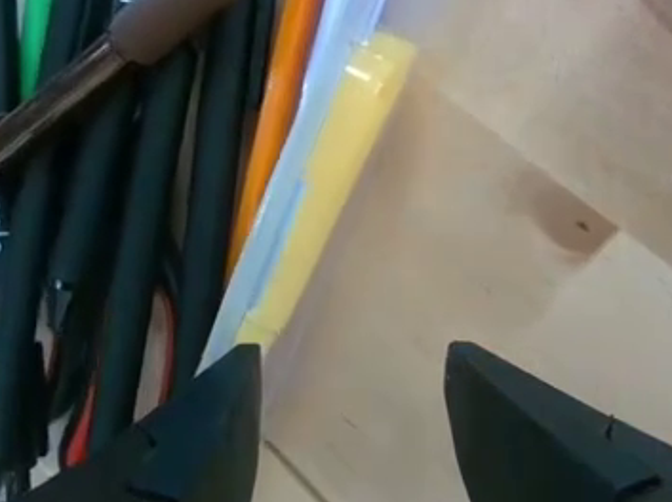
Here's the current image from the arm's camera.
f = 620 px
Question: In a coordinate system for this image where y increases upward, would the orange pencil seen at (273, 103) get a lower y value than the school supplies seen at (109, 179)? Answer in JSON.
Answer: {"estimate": "no"}

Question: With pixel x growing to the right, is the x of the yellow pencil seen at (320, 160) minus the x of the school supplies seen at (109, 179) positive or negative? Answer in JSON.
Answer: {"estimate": "positive"}

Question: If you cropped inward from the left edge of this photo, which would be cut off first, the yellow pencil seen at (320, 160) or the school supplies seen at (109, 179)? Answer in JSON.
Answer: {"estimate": "the school supplies"}

